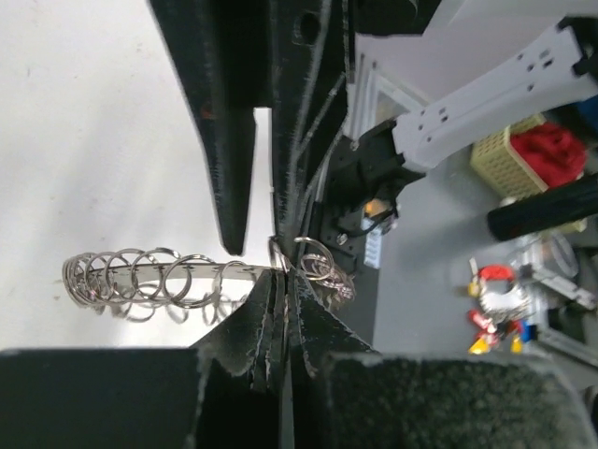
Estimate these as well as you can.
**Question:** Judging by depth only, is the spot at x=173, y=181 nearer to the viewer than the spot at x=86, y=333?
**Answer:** Nope

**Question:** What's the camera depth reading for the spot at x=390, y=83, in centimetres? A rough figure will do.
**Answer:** Roughly 79 cm

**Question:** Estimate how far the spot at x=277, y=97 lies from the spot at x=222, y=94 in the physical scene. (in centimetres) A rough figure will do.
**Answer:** Roughly 2 cm

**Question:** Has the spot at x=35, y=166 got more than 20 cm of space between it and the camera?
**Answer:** Yep

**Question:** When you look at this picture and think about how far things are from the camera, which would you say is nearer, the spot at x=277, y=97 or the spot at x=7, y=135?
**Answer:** The spot at x=277, y=97

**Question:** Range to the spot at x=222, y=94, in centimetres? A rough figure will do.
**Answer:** Roughly 15 cm

